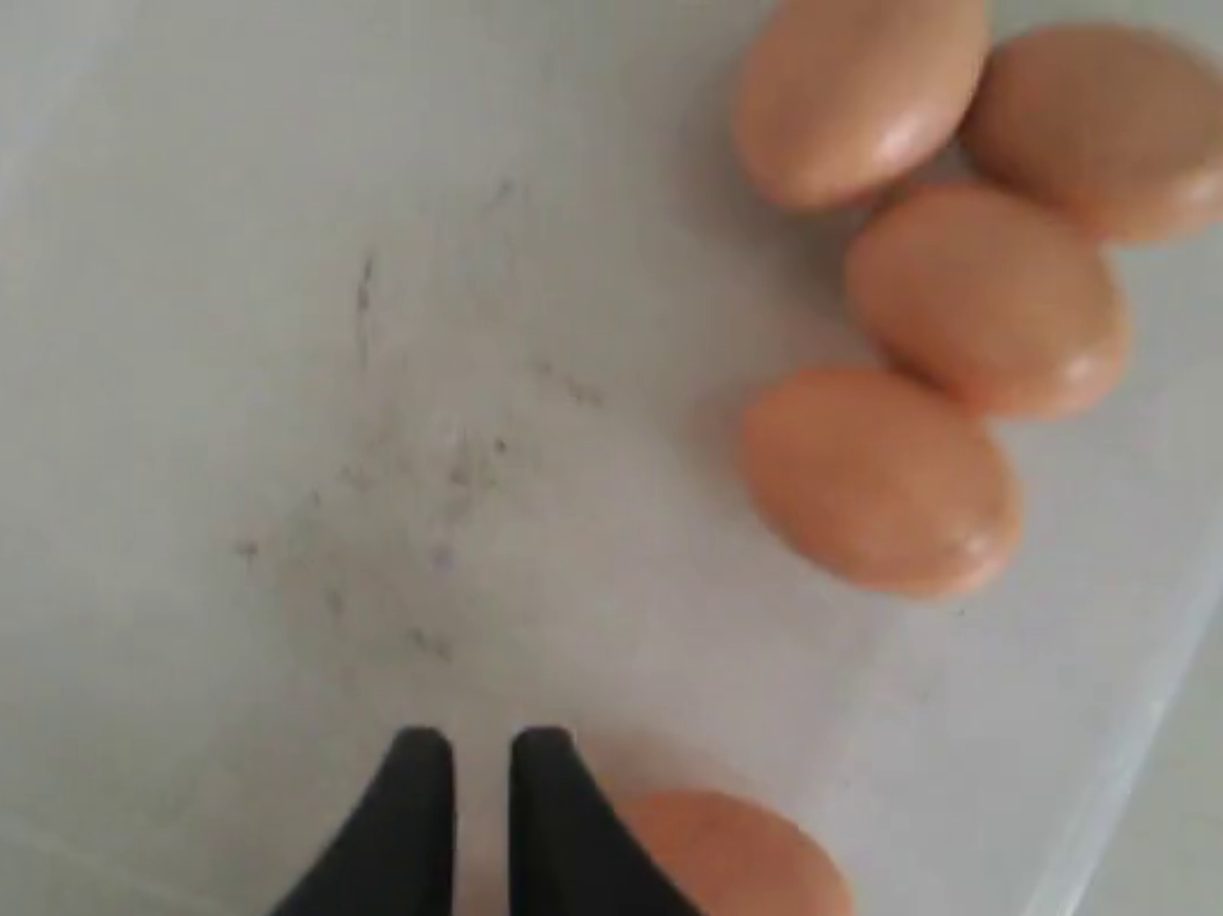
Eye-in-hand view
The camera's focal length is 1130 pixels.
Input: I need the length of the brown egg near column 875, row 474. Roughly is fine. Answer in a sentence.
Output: In the real world, the longest dimension of the brown egg near column 875, row 474 is about 6 cm.
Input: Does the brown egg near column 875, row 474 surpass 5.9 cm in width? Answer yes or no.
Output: no
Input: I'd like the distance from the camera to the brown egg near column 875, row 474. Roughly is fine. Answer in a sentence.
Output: Relative to the camera, the brown egg near column 875, row 474 sits at a depth of 21 cm.
